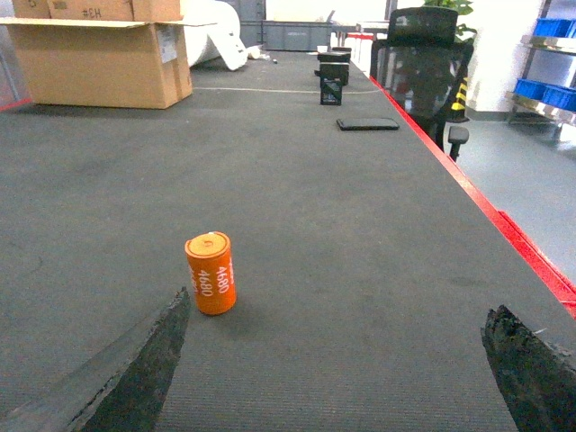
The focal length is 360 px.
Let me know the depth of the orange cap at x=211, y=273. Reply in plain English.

That's 36.0 cm.

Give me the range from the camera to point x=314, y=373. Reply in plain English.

Close to 33.6 cm.

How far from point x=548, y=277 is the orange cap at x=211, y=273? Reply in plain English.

Around 42.4 cm, point to point.

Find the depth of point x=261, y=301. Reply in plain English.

I'd estimate 41.4 cm.

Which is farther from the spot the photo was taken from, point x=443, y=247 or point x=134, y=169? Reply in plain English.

My answer is point x=134, y=169.

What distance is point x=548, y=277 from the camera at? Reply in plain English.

Roughly 46.6 cm.

